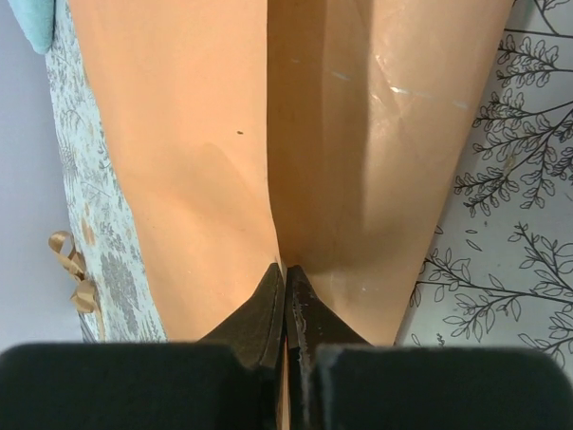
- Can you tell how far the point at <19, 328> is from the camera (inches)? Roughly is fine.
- 30 inches
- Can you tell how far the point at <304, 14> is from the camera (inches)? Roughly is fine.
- 5 inches
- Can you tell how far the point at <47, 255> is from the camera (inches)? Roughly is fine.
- 30 inches
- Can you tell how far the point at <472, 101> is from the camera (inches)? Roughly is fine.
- 5 inches
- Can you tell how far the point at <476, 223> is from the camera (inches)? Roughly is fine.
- 5 inches
